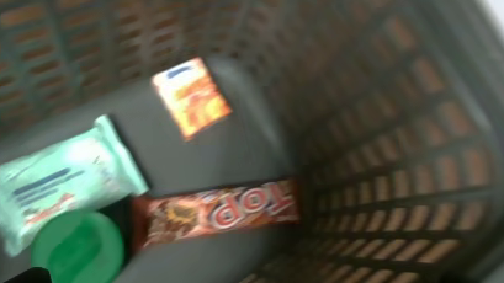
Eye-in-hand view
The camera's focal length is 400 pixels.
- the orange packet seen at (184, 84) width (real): 0.059 m
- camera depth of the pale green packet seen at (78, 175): 0.368 m
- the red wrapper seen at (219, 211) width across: 0.043 m
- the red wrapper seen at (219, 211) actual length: 0.167 m
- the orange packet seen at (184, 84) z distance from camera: 0.434 m
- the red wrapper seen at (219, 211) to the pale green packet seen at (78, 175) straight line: 0.139 m
